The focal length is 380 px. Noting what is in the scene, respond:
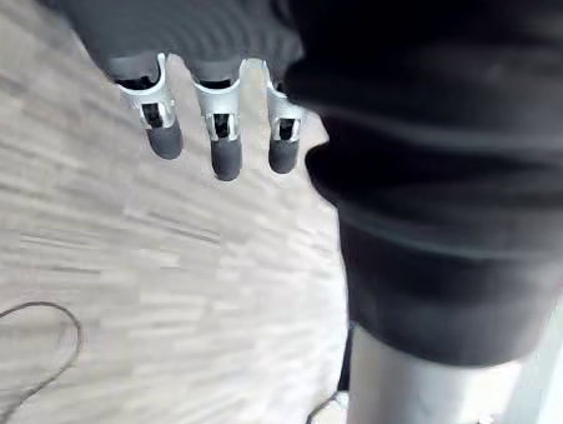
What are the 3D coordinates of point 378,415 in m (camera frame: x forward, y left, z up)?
(0.090, -0.023, -0.049)

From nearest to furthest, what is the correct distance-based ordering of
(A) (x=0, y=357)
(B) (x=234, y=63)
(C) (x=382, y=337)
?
1. (C) (x=382, y=337)
2. (B) (x=234, y=63)
3. (A) (x=0, y=357)

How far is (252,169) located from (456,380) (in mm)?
1004

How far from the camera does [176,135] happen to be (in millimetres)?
188

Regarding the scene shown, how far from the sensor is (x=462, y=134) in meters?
0.063

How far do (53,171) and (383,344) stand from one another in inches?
24.81

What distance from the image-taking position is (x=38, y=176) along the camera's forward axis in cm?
56.4

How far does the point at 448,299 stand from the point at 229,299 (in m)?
1.207

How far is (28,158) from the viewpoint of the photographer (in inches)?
21.35

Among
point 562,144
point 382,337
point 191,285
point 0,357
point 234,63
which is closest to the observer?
point 562,144

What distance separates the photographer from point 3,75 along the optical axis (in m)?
0.484

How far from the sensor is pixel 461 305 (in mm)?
72

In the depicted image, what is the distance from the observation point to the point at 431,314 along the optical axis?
2.94 inches

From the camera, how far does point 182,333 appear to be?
1.058m

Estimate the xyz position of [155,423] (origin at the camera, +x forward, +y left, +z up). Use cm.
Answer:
(111.1, 37.7, -63.1)

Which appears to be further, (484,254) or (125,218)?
(125,218)

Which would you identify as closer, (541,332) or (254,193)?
(541,332)

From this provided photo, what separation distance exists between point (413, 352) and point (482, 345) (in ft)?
0.042

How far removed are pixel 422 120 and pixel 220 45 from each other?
0.207ft

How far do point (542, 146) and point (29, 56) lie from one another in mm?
612

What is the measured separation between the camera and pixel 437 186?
0.068 metres

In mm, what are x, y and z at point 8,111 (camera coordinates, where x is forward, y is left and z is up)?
(502, 366, 133)

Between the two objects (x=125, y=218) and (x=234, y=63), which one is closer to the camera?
(x=234, y=63)
